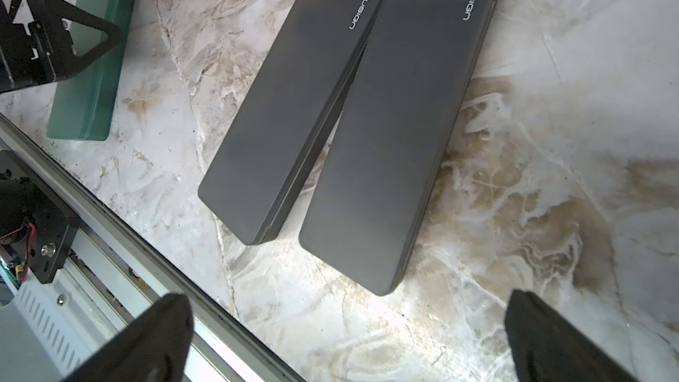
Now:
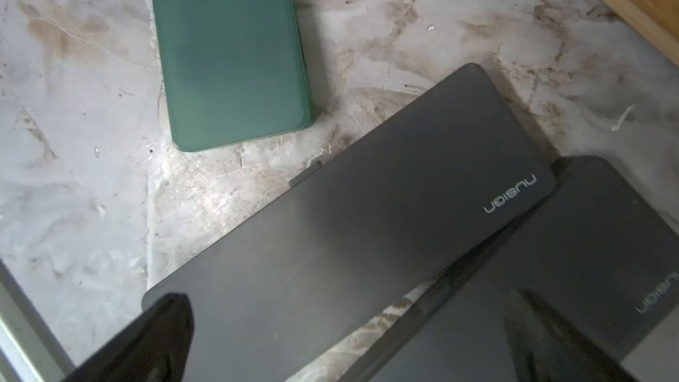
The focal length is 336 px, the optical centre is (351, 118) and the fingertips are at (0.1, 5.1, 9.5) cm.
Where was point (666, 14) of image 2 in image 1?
out of view
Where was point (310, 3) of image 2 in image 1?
[244, 6]
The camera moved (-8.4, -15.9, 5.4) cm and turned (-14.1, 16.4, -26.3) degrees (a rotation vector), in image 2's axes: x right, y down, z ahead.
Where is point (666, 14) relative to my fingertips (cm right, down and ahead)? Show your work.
In image 1: out of view, so can't triangulate
Estimated depth: about 15.9 cm
Right of the camera: about 15.0 cm
Down from the camera: about -4.6 cm
Offset = (right, down, depth) - fingertips = (15.0, -4.6, 15.9) - (0.1, 5.1, 9.5) = (14.9, -9.7, 6.4) cm
If I closed now, would that point be between the fingertips? no
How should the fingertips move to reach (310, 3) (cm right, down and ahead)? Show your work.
In image 1: (244, 6)
Lens distortion: small
Corrected for the turn = (244, 6) rotated by (14.1, -16.4, 26.3) degrees = (206, -192)
Shift in y = -192 - 3 = -195 px
Pixels from centre = -192 - 118 = -310 px
Depth = (focal length * move down - pixels from centre * move ahead) / shift = (336 * (-15.9) - (-310) * 5.4) / (-195) = (-5342.4 - (-1674)) / (-195) = -3668.4 / (-195) = 18.8 cm
Right of the camera: about -2.2 cm
Down from the camera: about -6.0 cm
Offset = (right, down, depth) - fingertips = (-2.2, -6.0, 18.8) - (0.1, 5.1, 9.5) = (-2.3, -11.1, 9.3) cm
If I closed now, would that point be between the fingertips? no
